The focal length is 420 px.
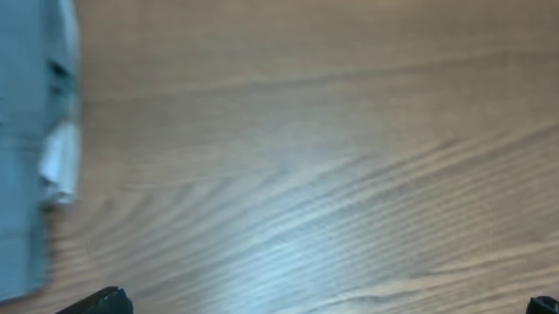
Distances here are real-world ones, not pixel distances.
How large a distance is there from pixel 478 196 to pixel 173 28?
1.125ft

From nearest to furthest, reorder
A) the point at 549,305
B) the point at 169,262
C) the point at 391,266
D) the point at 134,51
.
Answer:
the point at 549,305 → the point at 169,262 → the point at 391,266 → the point at 134,51

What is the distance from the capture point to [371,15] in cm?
46.0

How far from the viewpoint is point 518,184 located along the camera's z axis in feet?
1.343

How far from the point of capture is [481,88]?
448mm

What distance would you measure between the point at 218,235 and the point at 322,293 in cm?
9.9

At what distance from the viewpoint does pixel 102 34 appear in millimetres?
400

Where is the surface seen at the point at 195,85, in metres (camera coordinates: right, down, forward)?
(-0.076, -0.066, 0.396)

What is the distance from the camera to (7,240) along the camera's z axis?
0.866 feet

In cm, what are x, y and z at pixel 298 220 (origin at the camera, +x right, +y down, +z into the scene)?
(1.8, 5.6, 36.3)

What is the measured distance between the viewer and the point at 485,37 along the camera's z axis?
1.564ft

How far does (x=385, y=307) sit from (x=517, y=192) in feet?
0.634

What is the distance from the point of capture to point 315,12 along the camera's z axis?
1.472 feet

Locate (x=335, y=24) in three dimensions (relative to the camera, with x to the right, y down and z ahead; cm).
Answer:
(6.2, -14.4, 44.8)

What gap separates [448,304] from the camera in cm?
35.4

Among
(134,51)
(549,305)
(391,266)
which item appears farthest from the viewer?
(134,51)

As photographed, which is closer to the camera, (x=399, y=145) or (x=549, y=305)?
(x=549, y=305)

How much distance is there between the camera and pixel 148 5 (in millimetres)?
420

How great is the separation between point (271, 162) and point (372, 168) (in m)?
0.097

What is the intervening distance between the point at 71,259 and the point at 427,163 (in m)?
0.320

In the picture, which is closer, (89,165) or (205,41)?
(89,165)

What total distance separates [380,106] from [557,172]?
215 mm
